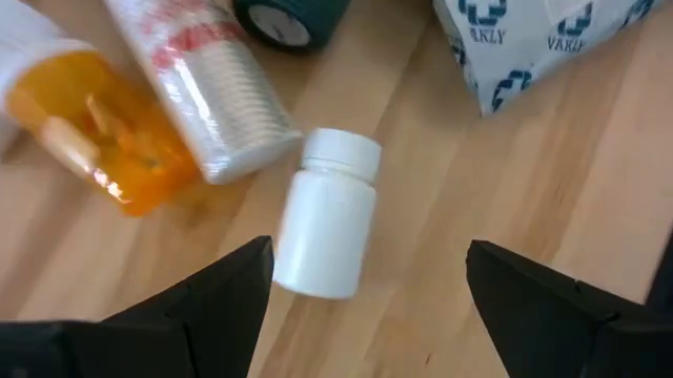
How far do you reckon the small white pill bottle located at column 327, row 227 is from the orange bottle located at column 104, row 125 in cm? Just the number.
10.2

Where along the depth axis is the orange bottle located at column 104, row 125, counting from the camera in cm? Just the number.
13.9

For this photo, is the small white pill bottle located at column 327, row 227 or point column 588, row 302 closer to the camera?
point column 588, row 302

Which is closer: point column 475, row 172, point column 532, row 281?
point column 532, row 281

